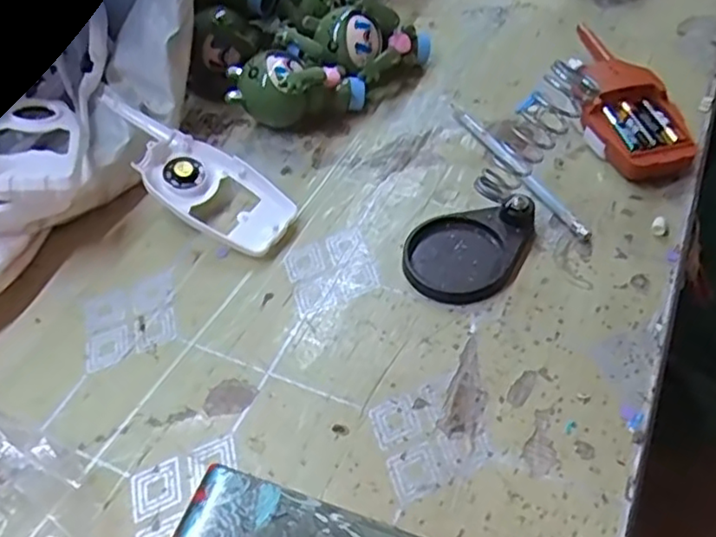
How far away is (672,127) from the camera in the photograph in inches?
17.79

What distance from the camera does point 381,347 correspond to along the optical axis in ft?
1.260

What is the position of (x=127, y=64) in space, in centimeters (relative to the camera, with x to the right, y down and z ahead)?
(-17.1, -15.1, 48.4)

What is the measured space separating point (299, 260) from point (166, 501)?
0.170 meters

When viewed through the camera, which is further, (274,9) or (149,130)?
(274,9)

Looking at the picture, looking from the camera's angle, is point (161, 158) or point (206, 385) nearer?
point (206, 385)

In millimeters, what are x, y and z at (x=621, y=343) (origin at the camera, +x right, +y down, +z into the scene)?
(151, 43, 374)

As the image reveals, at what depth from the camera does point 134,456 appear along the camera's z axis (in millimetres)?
349

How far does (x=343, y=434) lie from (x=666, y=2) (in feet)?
1.728

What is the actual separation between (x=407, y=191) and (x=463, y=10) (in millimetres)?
258

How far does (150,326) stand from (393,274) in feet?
0.512

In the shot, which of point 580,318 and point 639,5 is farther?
point 639,5

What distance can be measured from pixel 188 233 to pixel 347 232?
109mm

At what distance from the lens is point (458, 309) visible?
0.398 m

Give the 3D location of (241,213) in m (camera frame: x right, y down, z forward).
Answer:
(-0.081, -0.038, 0.453)

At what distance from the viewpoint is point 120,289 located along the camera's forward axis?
16.74 inches

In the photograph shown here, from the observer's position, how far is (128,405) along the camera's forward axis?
371 millimetres

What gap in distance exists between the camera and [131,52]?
18.93 inches

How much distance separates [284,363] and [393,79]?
28.2cm

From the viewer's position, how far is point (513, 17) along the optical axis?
61.5cm

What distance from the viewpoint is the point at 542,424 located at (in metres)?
0.345

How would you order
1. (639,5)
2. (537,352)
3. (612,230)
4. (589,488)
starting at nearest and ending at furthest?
1. (589,488)
2. (537,352)
3. (612,230)
4. (639,5)

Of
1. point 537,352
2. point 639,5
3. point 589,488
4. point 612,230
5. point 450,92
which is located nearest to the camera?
point 589,488
